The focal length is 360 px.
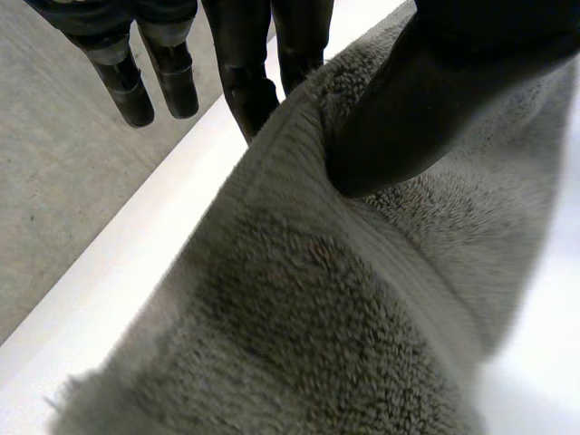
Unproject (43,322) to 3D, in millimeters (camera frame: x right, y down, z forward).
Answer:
(-384, 158, 549)

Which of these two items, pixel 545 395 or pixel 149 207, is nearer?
pixel 545 395

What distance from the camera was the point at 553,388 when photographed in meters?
0.193

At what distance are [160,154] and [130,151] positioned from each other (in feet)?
0.201

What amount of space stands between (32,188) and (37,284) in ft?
0.542

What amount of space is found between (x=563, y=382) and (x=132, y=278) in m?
0.460

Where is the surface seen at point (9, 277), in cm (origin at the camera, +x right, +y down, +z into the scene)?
(-46.4, 9.4, 58.1)

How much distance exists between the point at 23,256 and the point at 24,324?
0.114 m

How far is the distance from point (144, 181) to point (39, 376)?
382mm

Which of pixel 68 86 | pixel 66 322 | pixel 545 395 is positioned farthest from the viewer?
pixel 68 86

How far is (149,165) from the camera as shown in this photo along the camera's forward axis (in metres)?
0.715

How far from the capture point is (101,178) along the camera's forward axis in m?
0.659

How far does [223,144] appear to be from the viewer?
0.610 meters

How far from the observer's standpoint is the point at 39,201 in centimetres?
59.6

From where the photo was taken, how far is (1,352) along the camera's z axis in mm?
562

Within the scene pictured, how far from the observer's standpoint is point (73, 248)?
64.0cm

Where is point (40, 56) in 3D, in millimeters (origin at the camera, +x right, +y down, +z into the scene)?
(-408, -267, 574)

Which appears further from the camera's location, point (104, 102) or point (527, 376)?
point (104, 102)

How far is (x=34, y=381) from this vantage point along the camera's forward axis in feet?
1.471

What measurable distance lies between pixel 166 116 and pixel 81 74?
0.533 feet

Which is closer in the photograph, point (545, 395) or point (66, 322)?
point (545, 395)

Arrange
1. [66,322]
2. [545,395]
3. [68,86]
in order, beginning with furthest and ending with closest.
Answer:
[68,86], [66,322], [545,395]

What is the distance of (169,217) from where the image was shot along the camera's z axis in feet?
1.759
